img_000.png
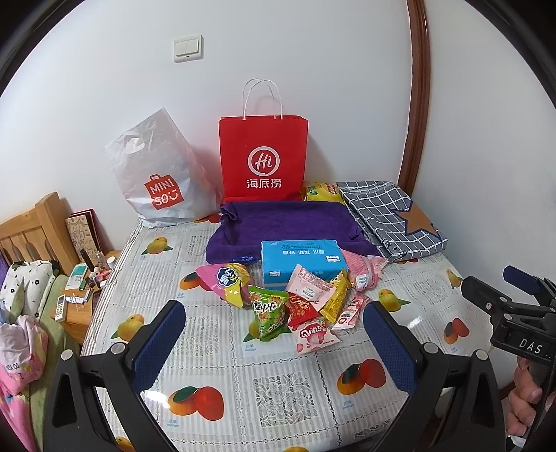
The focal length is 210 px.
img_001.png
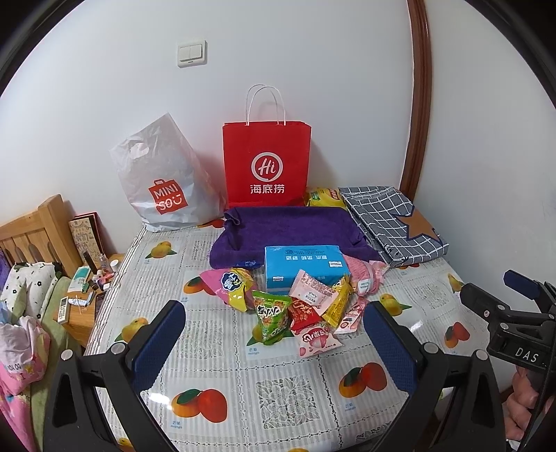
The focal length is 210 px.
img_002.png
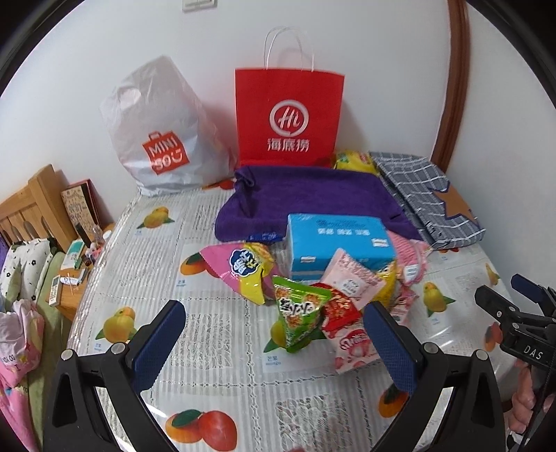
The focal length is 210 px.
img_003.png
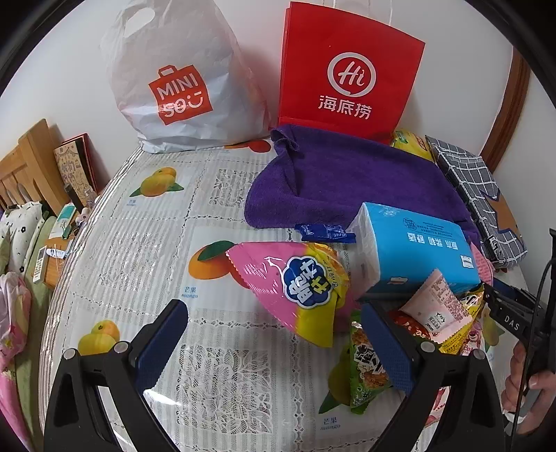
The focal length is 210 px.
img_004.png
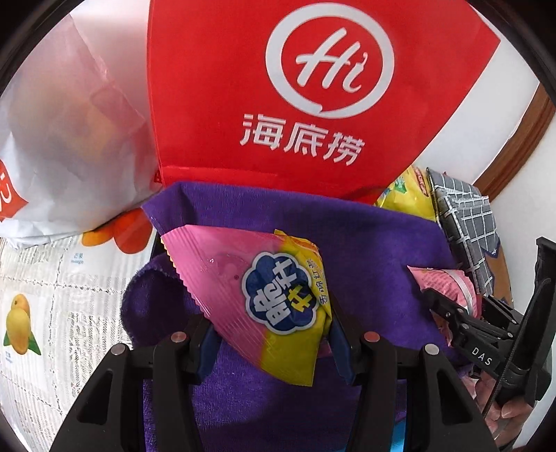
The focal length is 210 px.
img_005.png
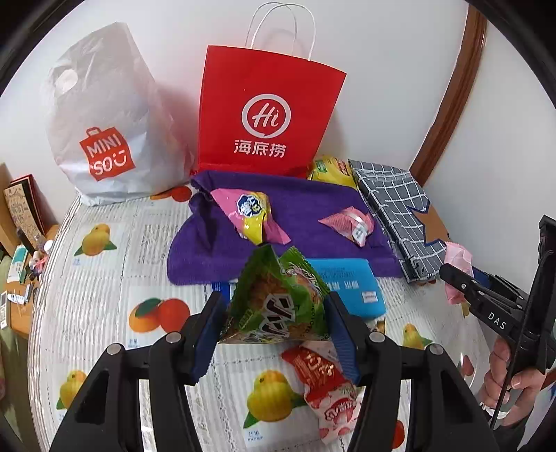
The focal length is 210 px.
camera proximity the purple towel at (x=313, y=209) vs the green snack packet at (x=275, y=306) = the green snack packet
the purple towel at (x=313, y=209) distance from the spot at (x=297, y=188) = 5.4 cm
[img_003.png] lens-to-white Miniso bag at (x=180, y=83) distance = 22.6 cm
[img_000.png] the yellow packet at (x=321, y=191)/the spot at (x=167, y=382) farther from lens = the yellow packet at (x=321, y=191)
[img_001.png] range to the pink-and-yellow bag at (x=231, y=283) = 34.6 cm
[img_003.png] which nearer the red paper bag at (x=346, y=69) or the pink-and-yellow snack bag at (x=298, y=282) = the pink-and-yellow snack bag
